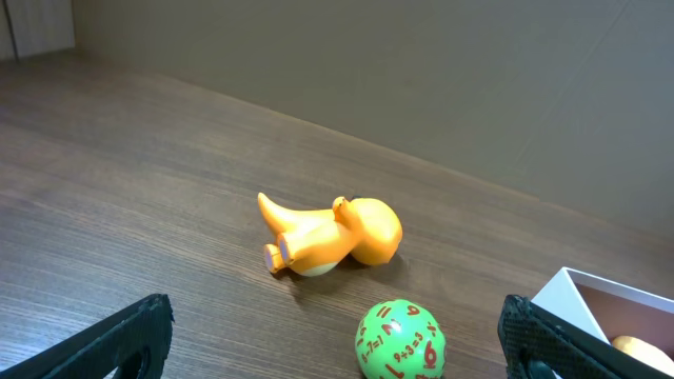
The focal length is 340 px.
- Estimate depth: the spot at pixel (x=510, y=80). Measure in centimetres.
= 54
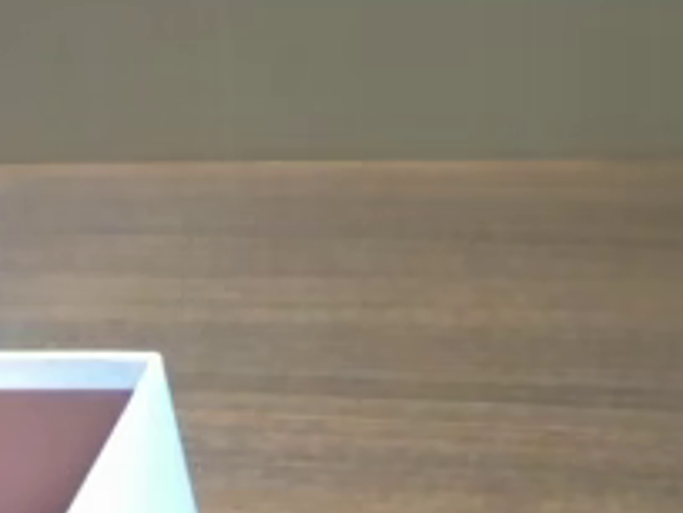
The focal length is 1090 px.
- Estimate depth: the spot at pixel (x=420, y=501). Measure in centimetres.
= 39
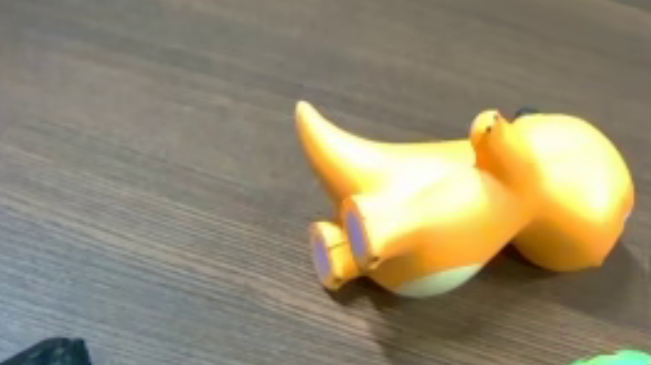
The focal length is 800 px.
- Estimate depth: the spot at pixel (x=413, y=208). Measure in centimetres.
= 29
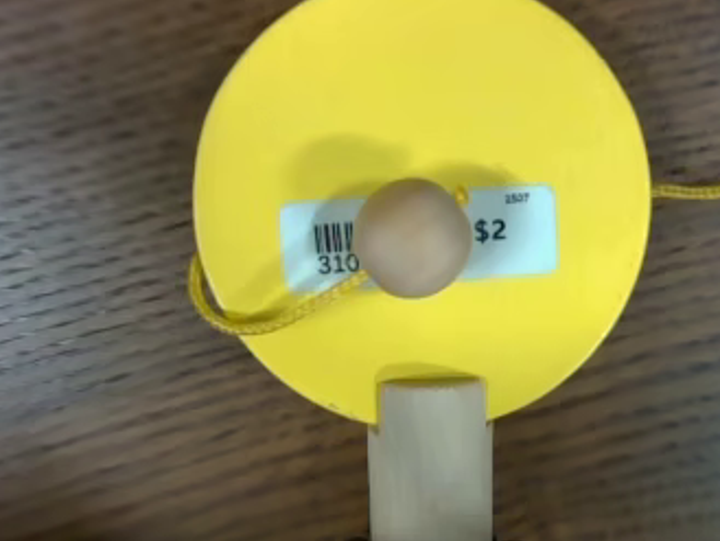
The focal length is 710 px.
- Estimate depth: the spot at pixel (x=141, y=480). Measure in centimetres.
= 10
